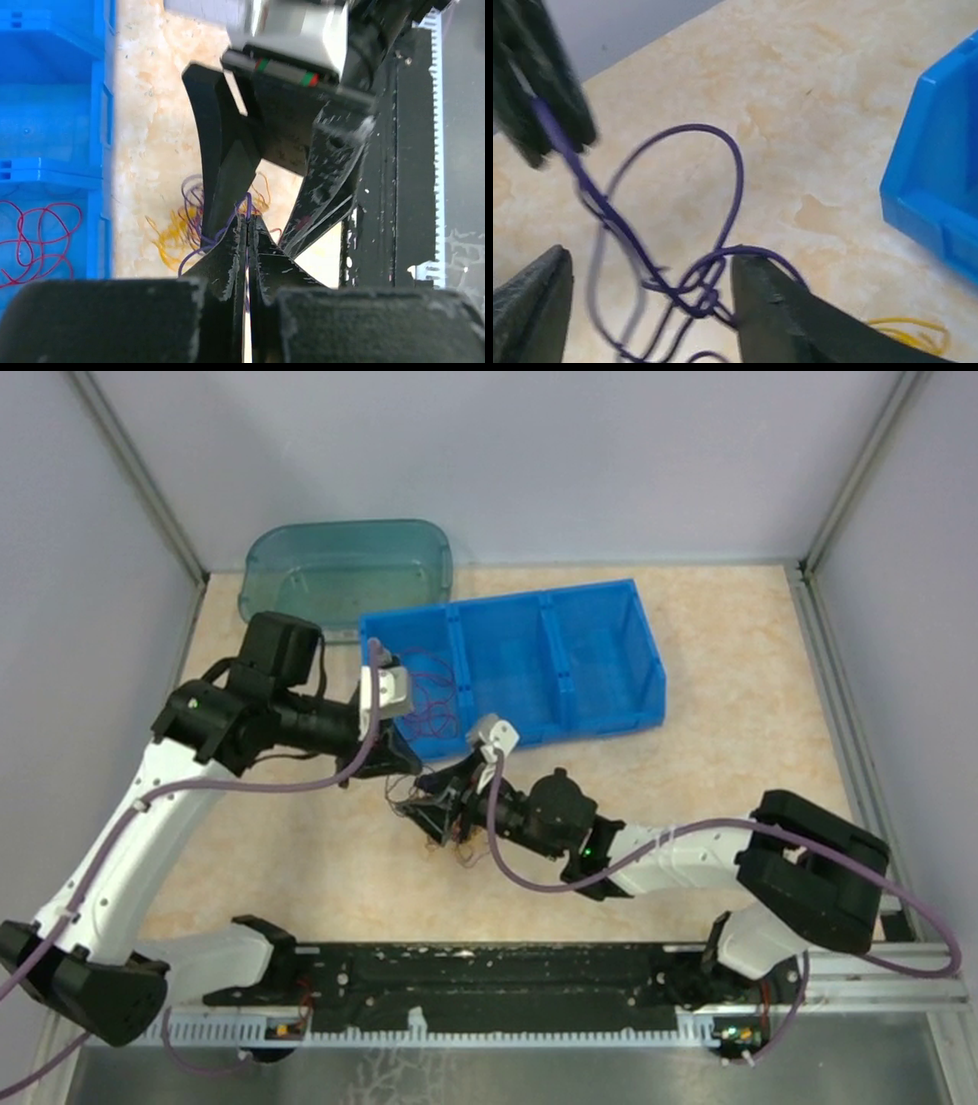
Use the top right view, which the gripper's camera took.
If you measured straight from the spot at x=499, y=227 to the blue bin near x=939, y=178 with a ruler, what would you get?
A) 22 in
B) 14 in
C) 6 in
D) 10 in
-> B
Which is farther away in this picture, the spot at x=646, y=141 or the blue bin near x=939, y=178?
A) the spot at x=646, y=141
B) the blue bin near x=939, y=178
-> A
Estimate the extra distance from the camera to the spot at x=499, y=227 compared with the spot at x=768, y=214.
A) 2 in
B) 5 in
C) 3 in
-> C
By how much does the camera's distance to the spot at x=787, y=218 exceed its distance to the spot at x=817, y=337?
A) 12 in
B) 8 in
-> A
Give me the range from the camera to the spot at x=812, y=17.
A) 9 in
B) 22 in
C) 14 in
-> B
